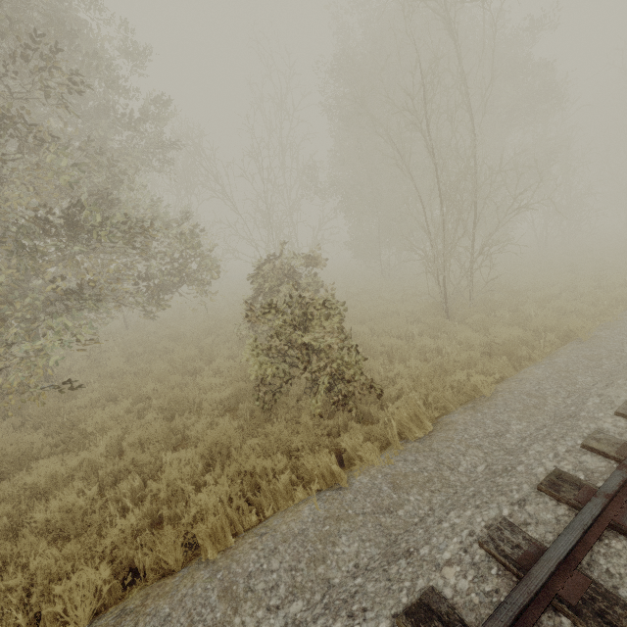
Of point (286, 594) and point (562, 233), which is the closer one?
point (286, 594)

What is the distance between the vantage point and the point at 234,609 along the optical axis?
265 centimetres

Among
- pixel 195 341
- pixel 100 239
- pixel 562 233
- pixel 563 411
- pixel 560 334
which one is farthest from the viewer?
pixel 562 233

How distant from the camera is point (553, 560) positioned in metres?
2.34

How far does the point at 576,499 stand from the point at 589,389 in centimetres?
283

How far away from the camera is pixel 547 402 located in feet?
15.9

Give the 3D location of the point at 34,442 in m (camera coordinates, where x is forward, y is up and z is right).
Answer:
(6.19, -2.54, -5.50)

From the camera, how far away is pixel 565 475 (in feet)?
10.7

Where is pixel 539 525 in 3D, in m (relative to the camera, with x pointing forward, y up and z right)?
(2.86, -1.93, 2.06)

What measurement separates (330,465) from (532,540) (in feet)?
7.12

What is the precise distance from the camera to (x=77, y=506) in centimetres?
406

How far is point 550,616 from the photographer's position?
222cm

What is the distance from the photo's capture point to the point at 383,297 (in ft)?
44.2

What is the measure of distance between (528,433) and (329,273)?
2079cm

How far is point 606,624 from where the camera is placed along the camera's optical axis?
2088 millimetres

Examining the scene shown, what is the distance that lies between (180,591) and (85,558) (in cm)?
176

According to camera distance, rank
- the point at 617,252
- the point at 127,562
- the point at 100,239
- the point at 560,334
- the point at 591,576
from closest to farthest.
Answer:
the point at 591,576 → the point at 127,562 → the point at 100,239 → the point at 560,334 → the point at 617,252

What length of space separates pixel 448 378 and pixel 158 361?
8211 millimetres

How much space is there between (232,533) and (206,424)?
2.67 metres

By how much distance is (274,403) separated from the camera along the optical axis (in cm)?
596

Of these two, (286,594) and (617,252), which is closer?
(286,594)

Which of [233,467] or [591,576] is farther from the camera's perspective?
[233,467]
